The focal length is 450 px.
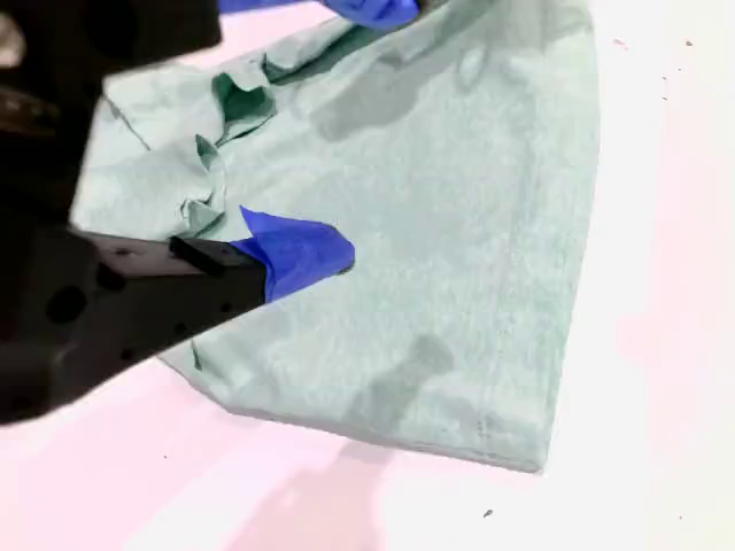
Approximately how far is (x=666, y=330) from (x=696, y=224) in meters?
0.03

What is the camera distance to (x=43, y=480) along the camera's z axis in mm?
154

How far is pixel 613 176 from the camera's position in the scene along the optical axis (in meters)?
0.14

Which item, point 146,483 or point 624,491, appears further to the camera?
point 146,483

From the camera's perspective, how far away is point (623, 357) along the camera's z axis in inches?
4.56

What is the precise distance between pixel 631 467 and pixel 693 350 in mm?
33

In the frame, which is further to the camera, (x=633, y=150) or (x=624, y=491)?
(x=633, y=150)

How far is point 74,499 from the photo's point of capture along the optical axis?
146mm

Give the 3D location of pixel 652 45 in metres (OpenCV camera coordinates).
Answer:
(0.103, -0.086, 0.163)

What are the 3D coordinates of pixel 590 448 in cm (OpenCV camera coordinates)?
(5.3, 4.0, 10.9)

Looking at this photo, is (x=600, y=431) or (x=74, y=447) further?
(x=74, y=447)

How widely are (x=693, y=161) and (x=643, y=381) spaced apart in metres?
0.07

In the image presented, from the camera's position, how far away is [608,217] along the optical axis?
0.445ft

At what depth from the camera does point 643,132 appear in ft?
0.48

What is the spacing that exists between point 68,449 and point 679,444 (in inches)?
7.31

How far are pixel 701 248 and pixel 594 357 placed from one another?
4.3 cm

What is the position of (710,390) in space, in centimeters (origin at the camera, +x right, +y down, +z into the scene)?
(8.0, 2.6, 10.6)

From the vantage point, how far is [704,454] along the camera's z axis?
0.329 ft

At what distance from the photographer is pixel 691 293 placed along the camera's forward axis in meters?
0.12

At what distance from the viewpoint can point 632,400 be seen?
11.0cm
